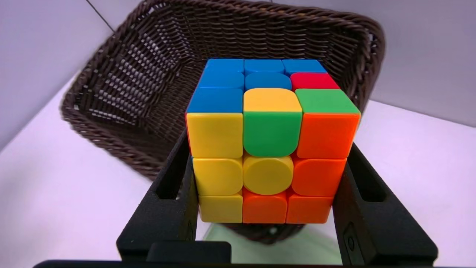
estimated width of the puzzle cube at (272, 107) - 1.9 centimeters
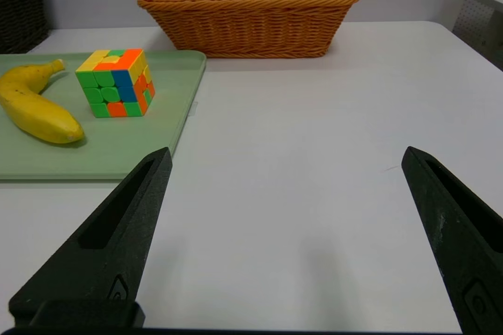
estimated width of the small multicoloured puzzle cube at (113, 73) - 7.3 centimeters
